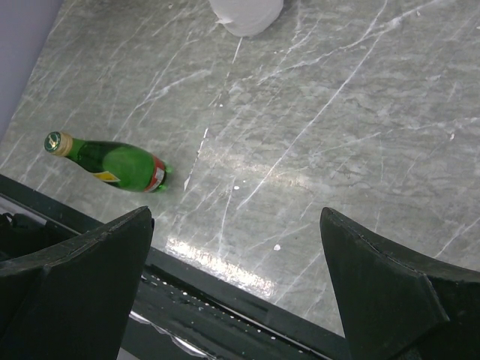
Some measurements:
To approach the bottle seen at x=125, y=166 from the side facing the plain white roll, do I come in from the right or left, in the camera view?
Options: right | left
right

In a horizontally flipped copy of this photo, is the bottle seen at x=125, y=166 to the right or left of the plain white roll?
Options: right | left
right

